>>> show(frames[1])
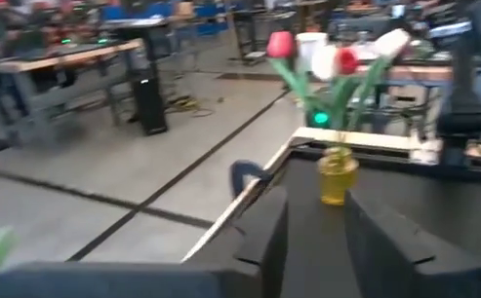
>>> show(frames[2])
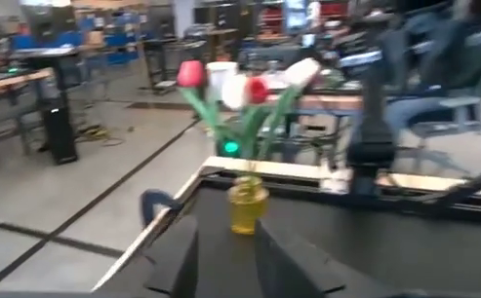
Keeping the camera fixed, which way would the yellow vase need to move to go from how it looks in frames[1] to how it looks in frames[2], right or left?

Left.

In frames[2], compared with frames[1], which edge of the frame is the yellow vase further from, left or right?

Right.

